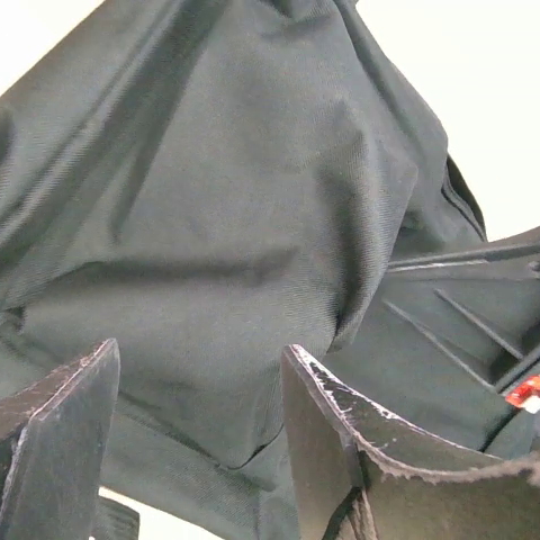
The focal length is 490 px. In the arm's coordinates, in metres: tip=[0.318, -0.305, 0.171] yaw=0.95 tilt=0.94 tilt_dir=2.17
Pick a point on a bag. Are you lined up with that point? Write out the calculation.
Bag: at (188, 188)
Where the gripper would land, going straight down: (137, 330)
Gap right in the picture ~ 0.028 m
Gap up in the picture ~ 0.066 m
Picture right, in the arm's axes = (cos(yaw), sin(yaw)) = (cos(0.95), sin(0.95)) = (0.582, 0.813)
Picture up, in the arm's axes = (-sin(yaw), cos(yaw)) = (-0.813, 0.582)
Move = gap right * picture right + gap up * picture up = 0.028 * (0.582, 0.813) + 0.066 * (-0.813, 0.582) = (-0.037, 0.061) m
New position = tip + move = (0.318, -0.305) + (-0.037, 0.061) = (0.281, -0.244) m
Length of the move = sqrt((-0.037)**2 + 0.061**2) = 0.071 m
Lined up (within 0.02 m)? 0.071 >= 0.02, so no
